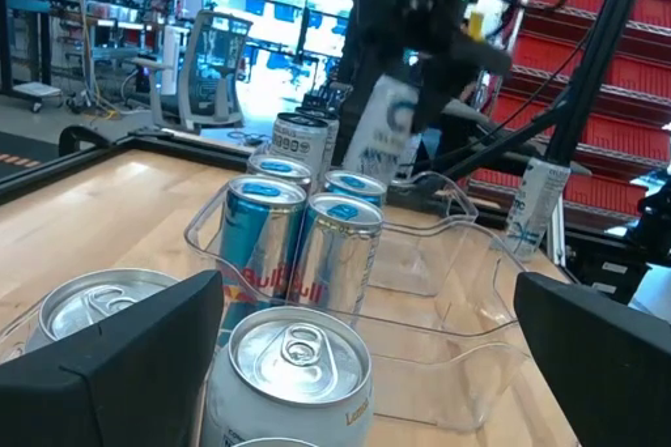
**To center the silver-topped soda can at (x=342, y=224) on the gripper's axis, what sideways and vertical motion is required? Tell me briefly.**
Move 0.3 inches left and 1.7 inches down.

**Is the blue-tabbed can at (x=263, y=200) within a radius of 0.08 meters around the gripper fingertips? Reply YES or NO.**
NO

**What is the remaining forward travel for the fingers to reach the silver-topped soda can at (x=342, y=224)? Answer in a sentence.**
The forward offset of the silver-topped soda can at (x=342, y=224) from the gripper's fingertips along the approach axis is 6.2 inches.

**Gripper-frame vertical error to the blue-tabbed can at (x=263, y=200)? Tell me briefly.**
Move the gripper 1.0 inches down.

